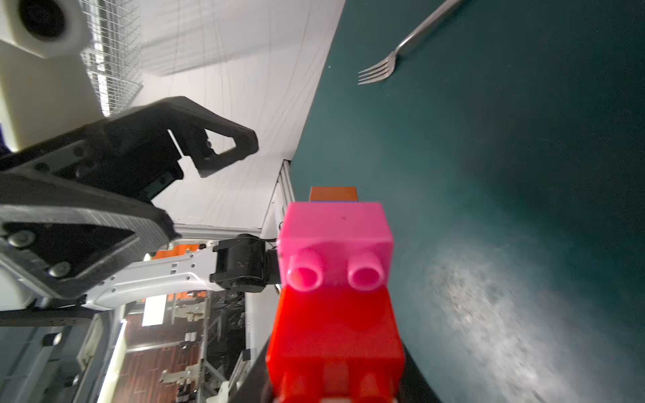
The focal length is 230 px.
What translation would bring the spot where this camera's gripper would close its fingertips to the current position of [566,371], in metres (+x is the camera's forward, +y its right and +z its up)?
(0.030, 0.133, -0.040)

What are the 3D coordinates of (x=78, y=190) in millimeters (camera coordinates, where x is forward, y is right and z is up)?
(99, -109, 3)

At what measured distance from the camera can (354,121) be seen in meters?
0.355

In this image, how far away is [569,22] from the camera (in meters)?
0.148

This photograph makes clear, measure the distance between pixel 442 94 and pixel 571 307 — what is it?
0.599 feet

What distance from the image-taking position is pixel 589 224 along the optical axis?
12.7 centimetres

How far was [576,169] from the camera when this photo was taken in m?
0.135

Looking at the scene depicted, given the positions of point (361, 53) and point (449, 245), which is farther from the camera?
point (361, 53)

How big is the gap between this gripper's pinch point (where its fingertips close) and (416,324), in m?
0.151

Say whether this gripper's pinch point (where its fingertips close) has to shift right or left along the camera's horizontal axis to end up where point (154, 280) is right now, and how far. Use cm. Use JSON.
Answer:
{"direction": "left", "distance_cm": 26.5}

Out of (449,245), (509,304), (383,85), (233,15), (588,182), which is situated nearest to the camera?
(588,182)

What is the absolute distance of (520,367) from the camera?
0.467ft

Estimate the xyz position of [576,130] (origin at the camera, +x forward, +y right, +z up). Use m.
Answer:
(0.137, 0.152, 0.039)

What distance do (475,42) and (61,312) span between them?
571 millimetres

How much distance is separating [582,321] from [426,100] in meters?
0.199

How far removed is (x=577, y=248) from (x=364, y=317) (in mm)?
147

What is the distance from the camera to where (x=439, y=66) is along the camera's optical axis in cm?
23.2

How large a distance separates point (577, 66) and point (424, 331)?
0.210m

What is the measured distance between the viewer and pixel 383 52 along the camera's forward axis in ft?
1.037

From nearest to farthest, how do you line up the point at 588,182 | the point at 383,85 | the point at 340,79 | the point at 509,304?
the point at 588,182 → the point at 509,304 → the point at 383,85 → the point at 340,79

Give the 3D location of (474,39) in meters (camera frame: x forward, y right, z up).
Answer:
(0.204, 0.134, 0.133)

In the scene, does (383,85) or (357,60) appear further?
(357,60)

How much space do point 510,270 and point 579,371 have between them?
2.11 inches

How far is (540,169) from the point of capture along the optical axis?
0.490 feet

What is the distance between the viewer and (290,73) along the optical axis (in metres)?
0.551

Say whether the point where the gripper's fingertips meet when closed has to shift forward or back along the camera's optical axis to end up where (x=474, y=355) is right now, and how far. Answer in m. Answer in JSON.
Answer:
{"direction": "forward", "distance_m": 0.070}

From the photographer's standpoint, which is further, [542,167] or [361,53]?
[361,53]
